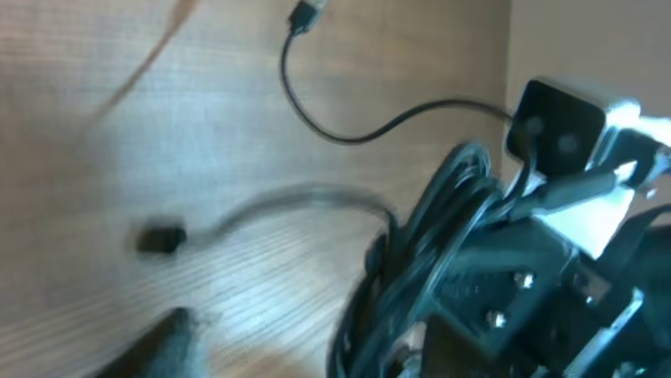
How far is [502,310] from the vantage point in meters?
0.212

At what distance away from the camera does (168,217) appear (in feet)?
0.979

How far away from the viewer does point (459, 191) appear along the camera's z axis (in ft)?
0.615

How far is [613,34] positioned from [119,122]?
31.32 inches

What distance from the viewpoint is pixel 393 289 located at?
176 millimetres

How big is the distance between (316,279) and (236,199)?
13.8 centimetres

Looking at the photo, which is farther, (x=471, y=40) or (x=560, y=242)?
(x=471, y=40)

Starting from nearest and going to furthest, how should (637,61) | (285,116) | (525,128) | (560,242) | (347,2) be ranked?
(560,242), (525,128), (285,116), (347,2), (637,61)

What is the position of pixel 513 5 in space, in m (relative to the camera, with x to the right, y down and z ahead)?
(0.315, -0.327, 0.849)

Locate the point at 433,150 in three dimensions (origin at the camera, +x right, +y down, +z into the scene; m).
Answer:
(0.127, -0.051, 0.634)

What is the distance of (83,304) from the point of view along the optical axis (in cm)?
26.0

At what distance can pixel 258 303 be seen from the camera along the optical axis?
1.257 ft

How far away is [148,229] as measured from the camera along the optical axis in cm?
28.7

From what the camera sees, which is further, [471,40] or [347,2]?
[471,40]

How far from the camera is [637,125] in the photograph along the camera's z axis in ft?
0.662

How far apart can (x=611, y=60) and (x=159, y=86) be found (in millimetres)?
764

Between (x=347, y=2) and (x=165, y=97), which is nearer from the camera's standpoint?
(x=165, y=97)

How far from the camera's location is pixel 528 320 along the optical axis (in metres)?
0.218

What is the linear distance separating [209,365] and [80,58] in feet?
0.745

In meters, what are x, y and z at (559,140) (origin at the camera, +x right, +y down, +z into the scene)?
(0.100, -0.022, 0.218)

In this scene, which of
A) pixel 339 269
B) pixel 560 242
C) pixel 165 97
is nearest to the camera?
pixel 560 242

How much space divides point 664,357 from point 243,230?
0.869 feet
